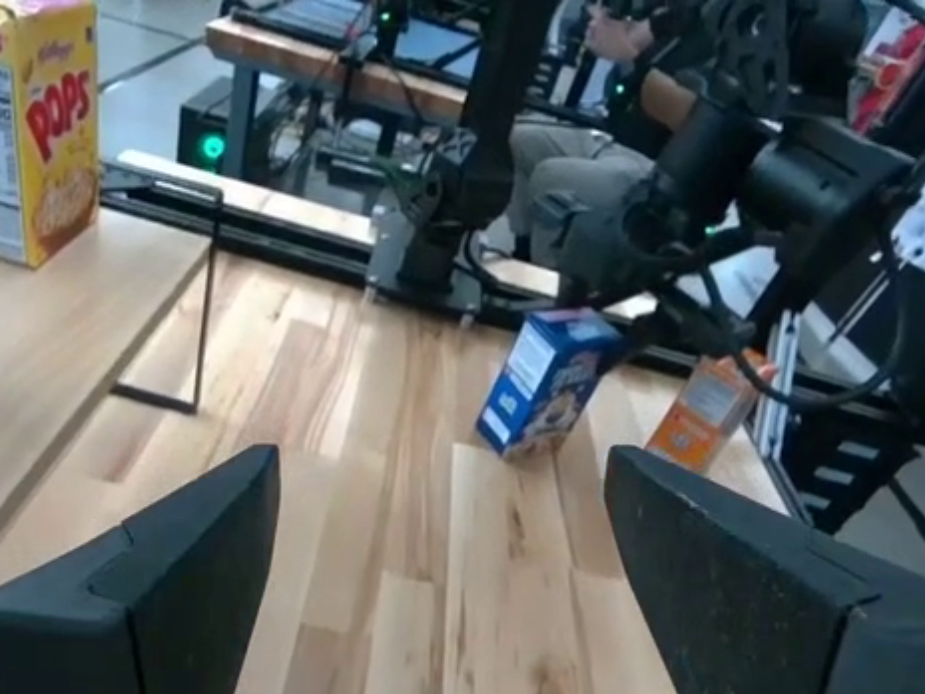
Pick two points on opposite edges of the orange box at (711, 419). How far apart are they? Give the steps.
Physical size ≈ 5.1 cm
Edges: (678, 398), (732, 433)
Size in the image = √((732 - 678)² + (433 - 398)²) = 64 px
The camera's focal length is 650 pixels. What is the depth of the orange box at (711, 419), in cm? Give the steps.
Distance = focal length × physical size / size in the image = 650 × 5.1 / 64 = 51.8 cm
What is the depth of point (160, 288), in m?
0.35
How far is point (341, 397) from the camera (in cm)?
55.0
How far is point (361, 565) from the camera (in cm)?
42.1
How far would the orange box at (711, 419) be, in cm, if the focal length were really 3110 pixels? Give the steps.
Distance = focal length × physical size / size in the image = 3110 × 5.1 / 64 = 247.8 cm
